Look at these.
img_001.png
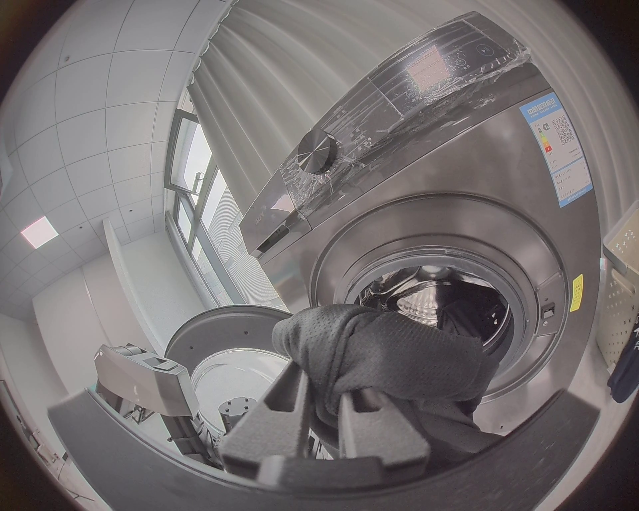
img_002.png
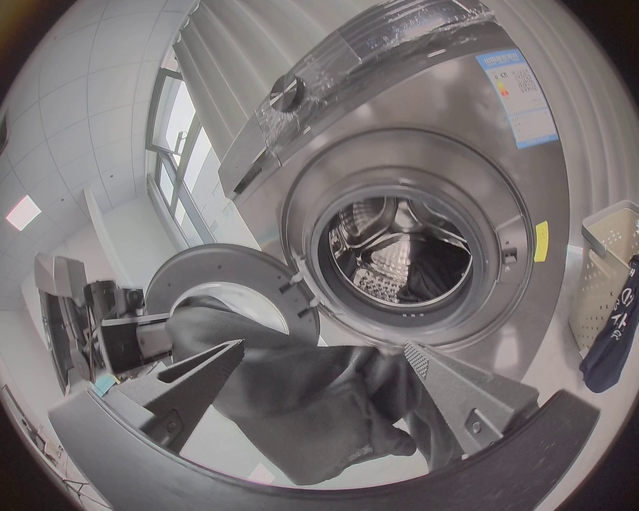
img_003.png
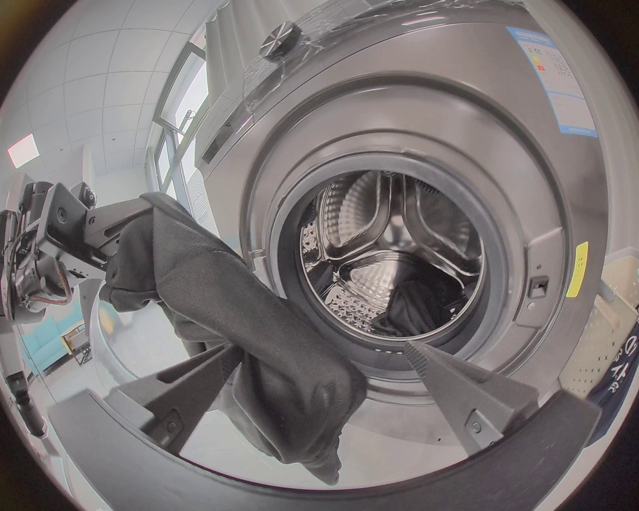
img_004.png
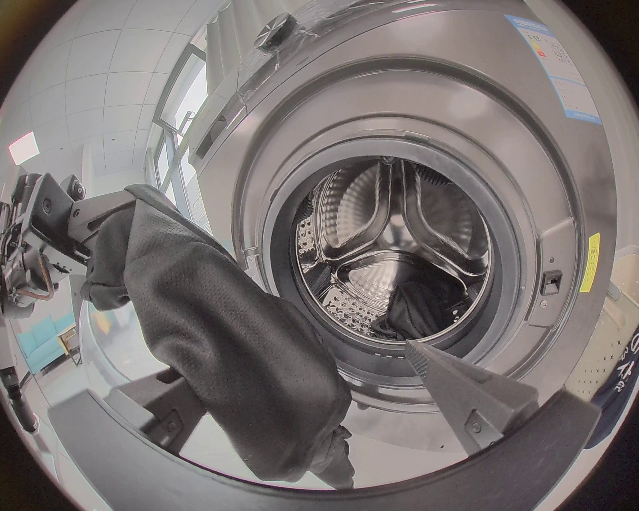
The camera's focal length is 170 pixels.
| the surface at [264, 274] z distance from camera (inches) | 10.7 |
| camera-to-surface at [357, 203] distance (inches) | 17.8 |
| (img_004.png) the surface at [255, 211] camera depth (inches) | 9.4 |
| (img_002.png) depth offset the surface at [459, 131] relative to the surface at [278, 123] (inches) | -3.6 |
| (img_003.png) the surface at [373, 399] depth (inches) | 10.0 |
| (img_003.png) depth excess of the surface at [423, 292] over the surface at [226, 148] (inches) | 5.1 |
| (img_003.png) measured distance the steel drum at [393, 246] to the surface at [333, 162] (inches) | 13.4 |
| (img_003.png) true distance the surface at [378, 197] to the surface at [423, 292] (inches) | 10.2 |
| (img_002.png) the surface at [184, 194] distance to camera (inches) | 82.9 |
